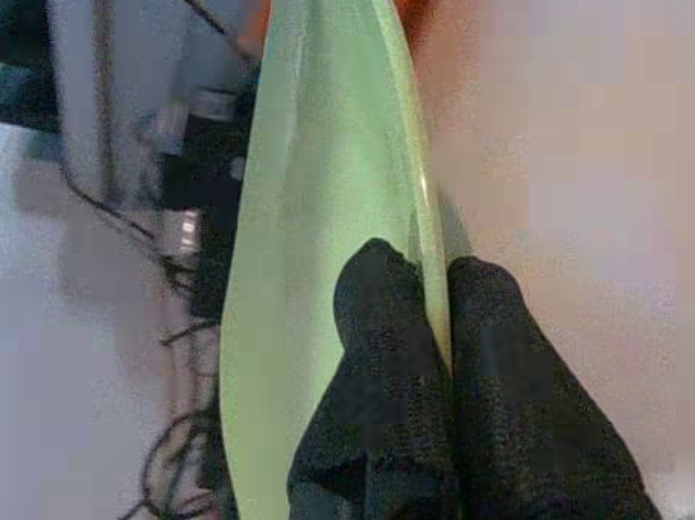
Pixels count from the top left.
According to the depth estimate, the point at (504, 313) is 3 inches from the camera.
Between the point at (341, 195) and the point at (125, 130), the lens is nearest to the point at (341, 195).
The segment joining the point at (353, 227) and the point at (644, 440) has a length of 3 inches.
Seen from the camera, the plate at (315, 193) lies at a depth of 7 inches.
